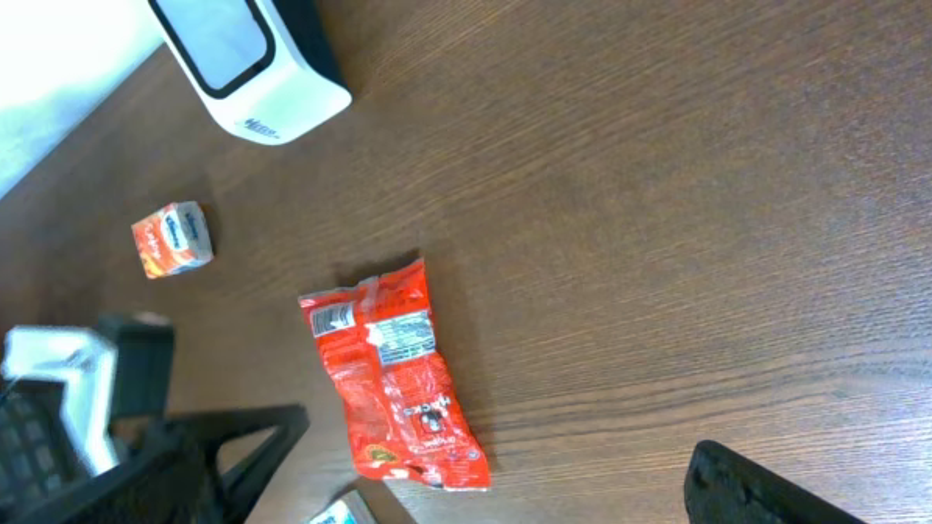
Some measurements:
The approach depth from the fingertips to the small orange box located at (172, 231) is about 0.348 m.
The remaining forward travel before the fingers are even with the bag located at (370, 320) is 0.235 m.
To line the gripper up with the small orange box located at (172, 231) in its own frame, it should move 0.241 m to the left and 0.075 m down.
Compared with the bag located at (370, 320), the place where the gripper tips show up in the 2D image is lower.
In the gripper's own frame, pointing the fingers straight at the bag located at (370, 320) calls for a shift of 0.052 m to the left and 0.100 m down.
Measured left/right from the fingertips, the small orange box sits 0.241 m to the left.
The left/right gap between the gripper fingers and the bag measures 0.052 m to the left.
